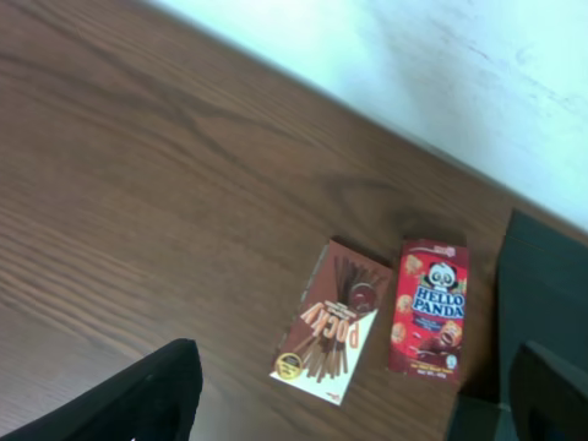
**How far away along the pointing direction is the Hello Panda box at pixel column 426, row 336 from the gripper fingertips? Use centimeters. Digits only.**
24

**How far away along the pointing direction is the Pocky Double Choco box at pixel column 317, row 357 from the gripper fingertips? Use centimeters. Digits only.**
22

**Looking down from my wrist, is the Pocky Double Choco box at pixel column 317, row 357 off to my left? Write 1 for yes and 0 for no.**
1

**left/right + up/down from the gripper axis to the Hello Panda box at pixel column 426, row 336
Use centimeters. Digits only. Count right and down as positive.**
[+8, +21]

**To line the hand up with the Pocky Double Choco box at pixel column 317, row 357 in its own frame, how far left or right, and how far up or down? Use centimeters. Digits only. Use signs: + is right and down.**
[-3, +22]

